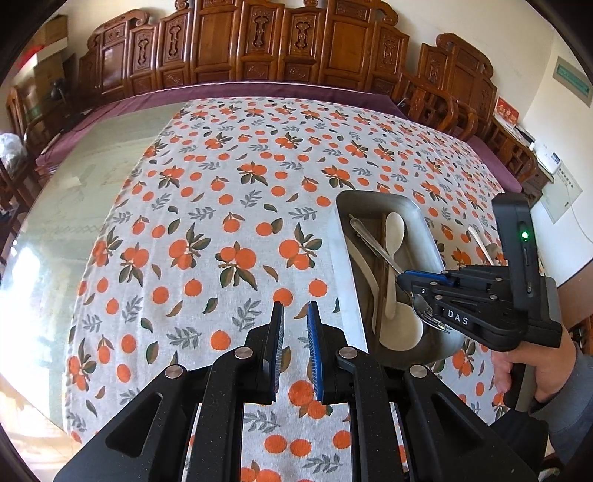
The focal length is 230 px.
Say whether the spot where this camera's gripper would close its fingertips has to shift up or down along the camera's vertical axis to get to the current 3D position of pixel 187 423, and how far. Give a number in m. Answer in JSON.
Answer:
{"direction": "down", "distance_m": 0.021}

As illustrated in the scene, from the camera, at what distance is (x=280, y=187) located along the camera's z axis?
33.4 centimetres

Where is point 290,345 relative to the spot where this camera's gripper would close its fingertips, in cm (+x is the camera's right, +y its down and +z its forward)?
(-0.6, 5.9, 8.6)

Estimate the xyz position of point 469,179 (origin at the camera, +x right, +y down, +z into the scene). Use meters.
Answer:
(0.468, -0.197, 0.461)

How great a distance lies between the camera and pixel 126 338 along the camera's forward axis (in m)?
0.189

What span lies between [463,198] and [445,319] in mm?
398

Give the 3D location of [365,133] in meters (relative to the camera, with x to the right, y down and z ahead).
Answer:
(0.165, -0.283, 0.474)

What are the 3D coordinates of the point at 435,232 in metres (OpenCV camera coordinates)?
(0.230, -0.033, 0.327)

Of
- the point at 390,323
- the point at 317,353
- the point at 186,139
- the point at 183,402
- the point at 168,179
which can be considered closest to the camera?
the point at 183,402

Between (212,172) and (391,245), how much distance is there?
293 mm

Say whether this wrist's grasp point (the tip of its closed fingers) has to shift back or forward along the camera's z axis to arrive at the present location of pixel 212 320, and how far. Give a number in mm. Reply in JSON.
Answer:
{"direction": "forward", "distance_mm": 89}

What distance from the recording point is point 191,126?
1.379 feet

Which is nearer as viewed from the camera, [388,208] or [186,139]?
[388,208]

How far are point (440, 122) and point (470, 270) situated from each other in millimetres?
875

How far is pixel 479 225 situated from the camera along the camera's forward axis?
36.2 centimetres

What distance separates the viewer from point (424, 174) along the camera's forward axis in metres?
0.419

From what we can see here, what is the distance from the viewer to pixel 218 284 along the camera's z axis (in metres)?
0.242

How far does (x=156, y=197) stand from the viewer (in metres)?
0.299

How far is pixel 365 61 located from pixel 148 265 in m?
1.357

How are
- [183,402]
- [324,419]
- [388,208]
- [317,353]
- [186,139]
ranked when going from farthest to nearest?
1. [186,139]
2. [388,208]
3. [324,419]
4. [317,353]
5. [183,402]

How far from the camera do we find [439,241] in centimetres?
31.8

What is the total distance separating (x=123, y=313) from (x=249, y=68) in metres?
1.267

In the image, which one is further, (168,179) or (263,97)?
(263,97)

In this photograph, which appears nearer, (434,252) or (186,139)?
(434,252)

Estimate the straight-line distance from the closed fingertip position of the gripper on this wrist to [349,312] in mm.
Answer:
98

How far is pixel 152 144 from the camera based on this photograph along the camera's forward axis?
377 mm

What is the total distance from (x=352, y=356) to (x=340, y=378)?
0.40 inches
